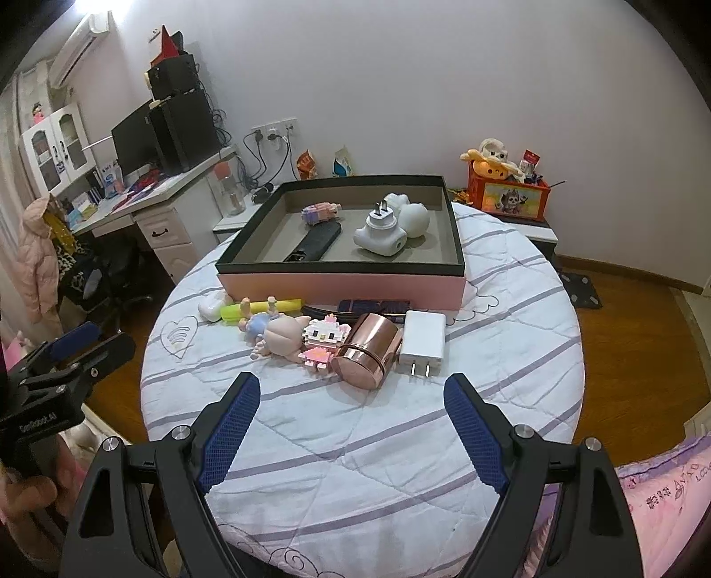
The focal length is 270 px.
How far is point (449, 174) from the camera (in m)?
1.11
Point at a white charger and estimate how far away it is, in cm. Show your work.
Location: (423, 336)
Edge pixels: (402, 341), (444, 346)
Span in the image = √((444 − 402)² + (346 − 341)²) = 42 px
Actual span ≈ 3.8 cm
Depth = focal length × actual span ÷ span in the image = 270 × 3.8 ÷ 42 = 24.4 cm
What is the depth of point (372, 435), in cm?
20.2
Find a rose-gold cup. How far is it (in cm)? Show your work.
Location: (364, 360)
Edge pixels: (349, 383), (389, 320)
Span in the image = √((389 − 349)² + (383 − 320)²) = 75 px
Actual span ≈ 6.5 cm
Depth = focal length × actual span ÷ span in the image = 270 × 6.5 ÷ 75 = 23.4 cm
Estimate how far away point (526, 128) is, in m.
0.83
